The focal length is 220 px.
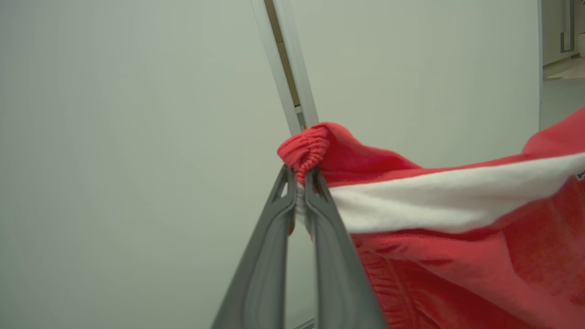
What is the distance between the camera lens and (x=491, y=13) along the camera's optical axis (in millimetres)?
685

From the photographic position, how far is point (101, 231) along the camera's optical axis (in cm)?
53.0

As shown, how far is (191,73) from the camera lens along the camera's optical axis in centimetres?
51.9

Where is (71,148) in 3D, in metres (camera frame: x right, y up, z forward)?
(-0.499, 0.018, 0.484)

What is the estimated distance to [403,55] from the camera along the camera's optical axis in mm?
636

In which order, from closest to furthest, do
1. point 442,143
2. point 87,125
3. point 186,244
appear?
point 87,125
point 186,244
point 442,143

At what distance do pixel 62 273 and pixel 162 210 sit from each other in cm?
29.7

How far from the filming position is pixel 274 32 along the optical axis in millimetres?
553

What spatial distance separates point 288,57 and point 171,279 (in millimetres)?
672

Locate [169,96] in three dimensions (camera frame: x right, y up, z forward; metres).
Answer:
(-0.286, 0.142, 0.517)

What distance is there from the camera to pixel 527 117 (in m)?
0.806

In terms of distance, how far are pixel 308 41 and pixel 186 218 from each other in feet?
1.821

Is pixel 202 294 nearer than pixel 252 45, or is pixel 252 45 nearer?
pixel 252 45

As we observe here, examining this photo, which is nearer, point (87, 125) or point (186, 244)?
point (87, 125)

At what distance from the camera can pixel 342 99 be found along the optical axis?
615 millimetres

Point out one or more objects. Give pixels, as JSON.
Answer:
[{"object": "garment", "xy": [457, 256]}]

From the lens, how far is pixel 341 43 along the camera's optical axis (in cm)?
58.8

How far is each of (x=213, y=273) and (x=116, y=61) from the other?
584 millimetres
